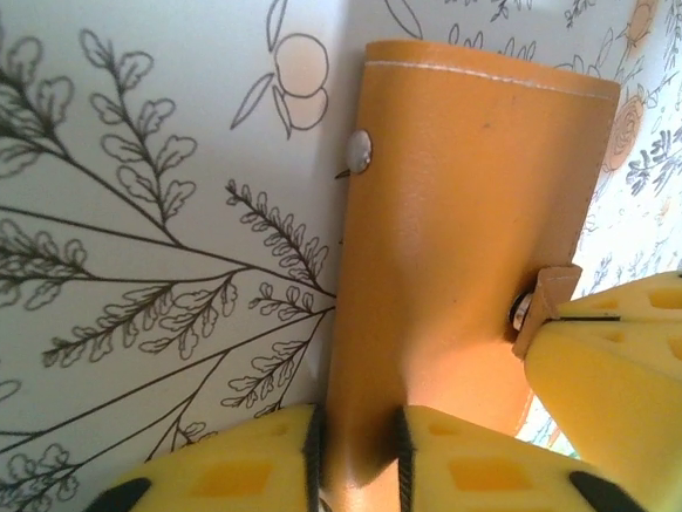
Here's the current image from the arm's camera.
Estimate how far from the lens the point at (313, 393) is.
a) 3 centimeters
b) 2 centimeters
c) 9 centimeters
d) 5 centimeters
c) 9 centimeters
how far away is the point at (375, 43) from the camera in this shot
a) 4 centimeters
b) 7 centimeters
c) 13 centimeters
d) 24 centimeters
b) 7 centimeters
Please report the distance between the lens and the point at (611, 393).
a) 8 centimeters
b) 13 centimeters
c) 22 centimeters
a) 8 centimeters
how far away is the point at (251, 169) from the camera in this shot
a) 7 centimeters
b) 4 centimeters
c) 12 centimeters
a) 7 centimeters
Could you check which is nearer to the camera, the point at (479, 366) or the point at (69, 469)?
a) the point at (479, 366)
b) the point at (69, 469)
b) the point at (69, 469)
please estimate depth for the point at (268, 325)
a) 4 centimeters
b) 8 centimeters
b) 8 centimeters
